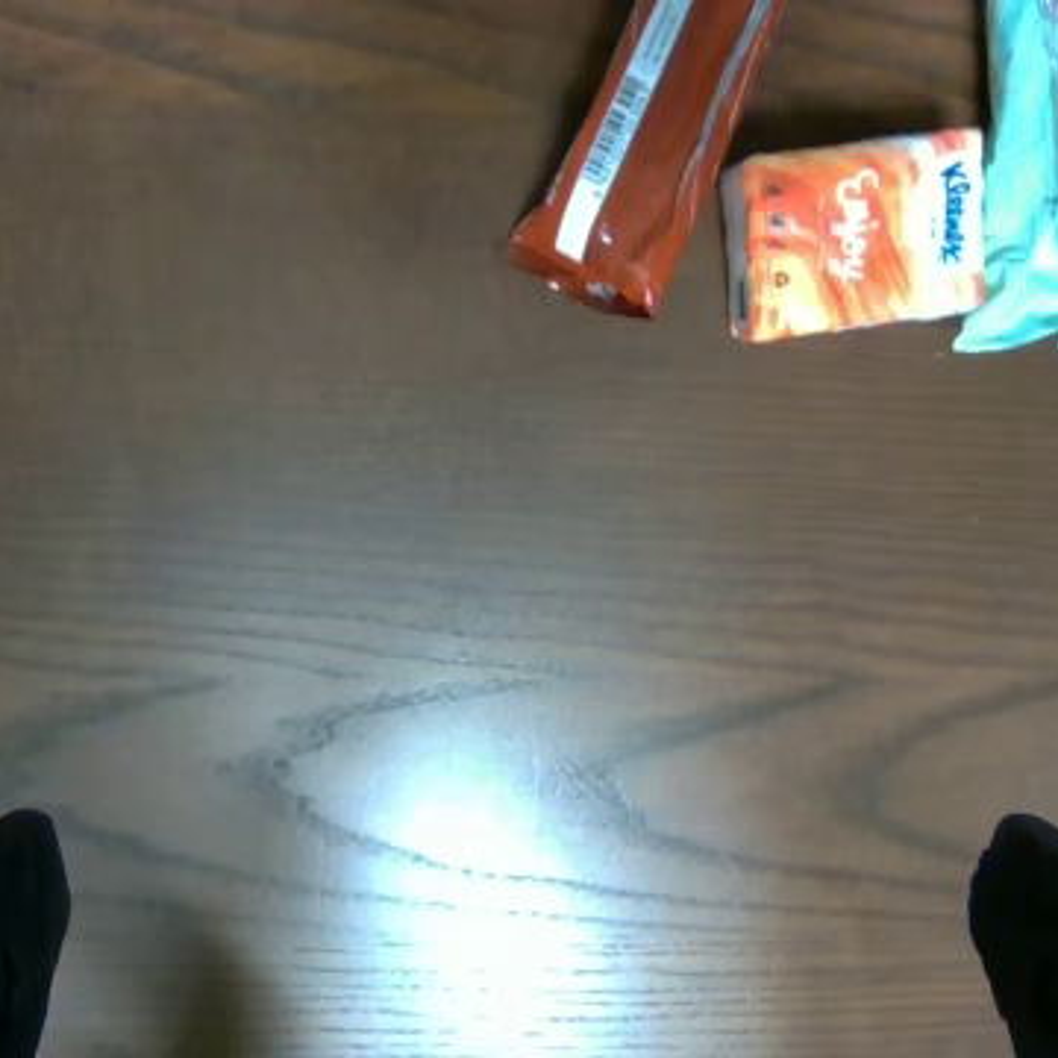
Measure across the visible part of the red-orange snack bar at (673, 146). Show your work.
Physical size: about 4.0 cm
Opposite edges: (593, 110), (719, 168)
Apparent size = sqrt((719 - 593)^2 + (168 - 110)^2) = 139 px
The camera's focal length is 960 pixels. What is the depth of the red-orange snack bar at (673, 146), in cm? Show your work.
Depth = focal length * physical size / apparent size = 960 * 4.0 / 139 = 27.6 cm
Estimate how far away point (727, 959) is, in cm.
34.7
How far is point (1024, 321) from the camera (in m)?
0.297
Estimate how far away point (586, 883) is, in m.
0.338
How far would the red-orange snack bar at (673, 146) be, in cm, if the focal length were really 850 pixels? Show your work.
Depth = focal length * physical size / apparent size = 850 * 4.0 / 139 = 24.5 cm
